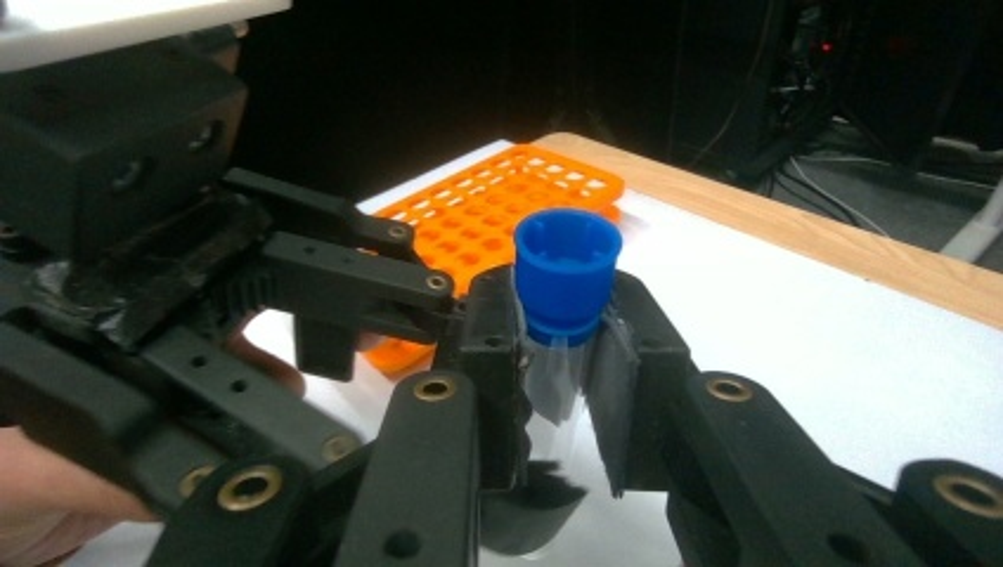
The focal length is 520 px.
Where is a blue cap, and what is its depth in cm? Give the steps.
Position in the image: (568, 242)
Opposite edges: (563, 336), (570, 208)
Span in pixels = sqrt((570 - 563)^2 + (336 - 208)^2) = 128 px
True span ≈ 2.1 cm
Depth = focal length * true span / span in pixels = 520 * 2.1 / 128 = 8.5 cm
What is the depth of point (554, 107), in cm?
159.1
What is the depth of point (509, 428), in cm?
7.8
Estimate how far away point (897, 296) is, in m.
0.344
